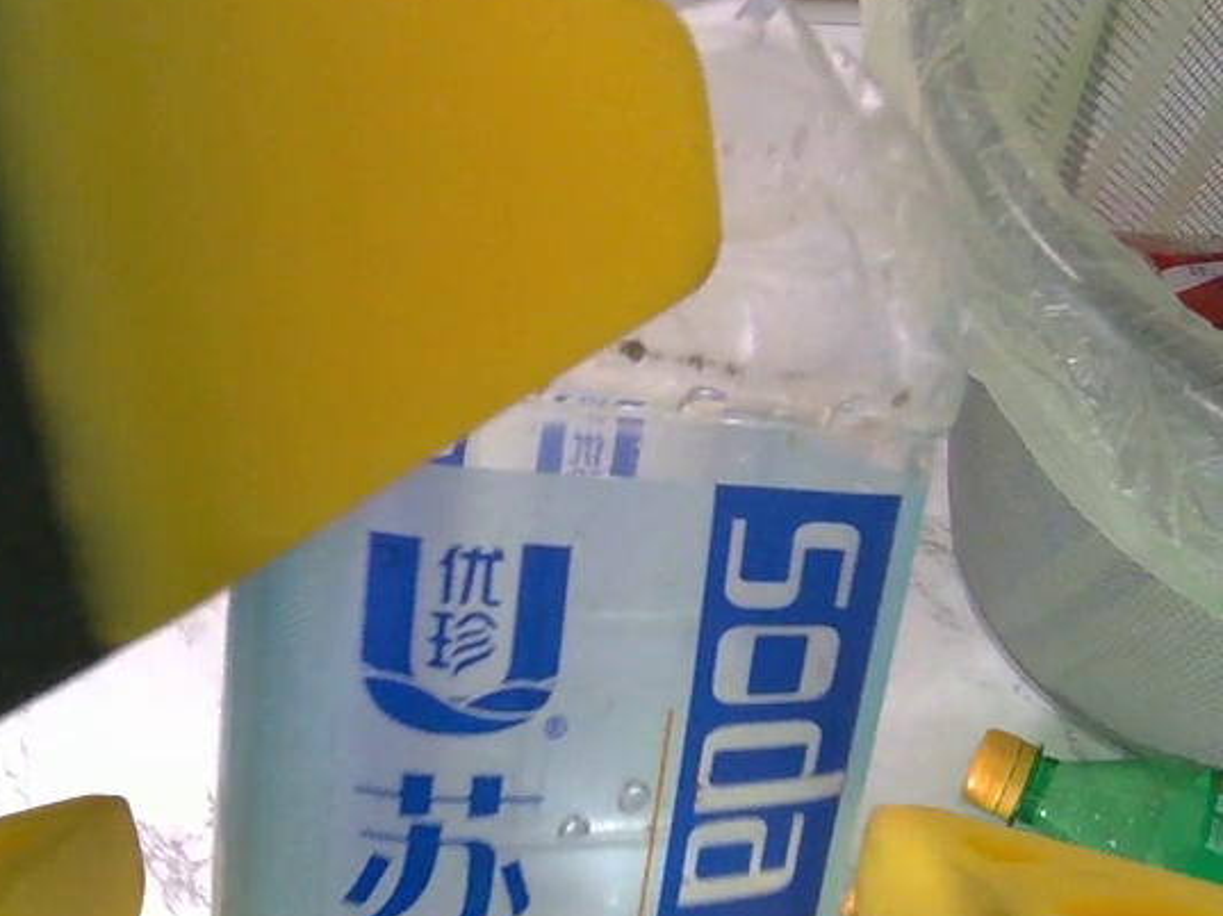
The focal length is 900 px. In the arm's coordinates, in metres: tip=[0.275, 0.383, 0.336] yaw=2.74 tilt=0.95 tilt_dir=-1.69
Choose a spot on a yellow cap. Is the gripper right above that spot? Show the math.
Yellow cap: at (1003, 773)
Spot straight below the gripper: (499, 847)
Offset right in the picture ≈ 0.084 m
Offset up in the picture ≈ 0.049 m
Picture right, in the arm's axes = (cos(yaw), sin(yaw)) = (cos(2.74), sin(2.74)) = (-0.920, 0.391)
Picture up, in the arm's axes = (-sin(yaw), cos(yaw)) = (-0.391, -0.920)
Move = offset right × picture right + offset up × picture up = 0.084 × (-0.920, 0.391) + 0.049 × (-0.391, -0.920) = (-0.096, -0.012) m
New position = tip + move = (0.275, 0.383) + (-0.096, -0.012) = (0.179, 0.371) m
Distance to move = √((-0.096)² + (-0.012)²) = 0.097 m
Lined up (within 0.02 m)? 0.097 ≥ 0.02, so no
